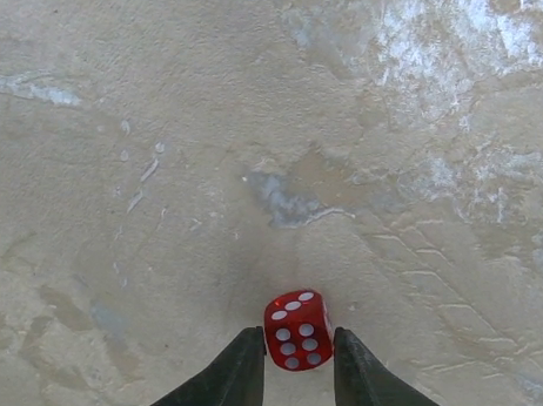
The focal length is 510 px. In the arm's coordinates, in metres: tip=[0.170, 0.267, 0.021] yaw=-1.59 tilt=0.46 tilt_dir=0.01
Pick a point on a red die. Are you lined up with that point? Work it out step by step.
Red die: pixel (297, 324)
Where the gripper would land: (295, 360)
Gap right in the image ~ 0.000 m
Gap up in the image ~ 0.012 m
Image right, in the arm's axes = (cos(yaw), sin(yaw)) = (cos(-1.59), sin(-1.59)) = (-0.019, -1.000)
Image up, in the arm's axes = (-sin(yaw), cos(yaw)) = (1.000, -0.019)
Move = gap right * image right + gap up * image up = 0.000 * (-0.019, -1.000) + 0.012 * (1.000, -0.019) = (0.012, 0.000) m
New position = tip + move = (0.170, 0.267) + (0.012, 0.000) = (0.182, 0.267) m
Length of the move = sqrt(0.012**2 + 0.000**2) = 0.012 m
Lined up (within 0.02 m)? 0.012 < 0.02, so yes
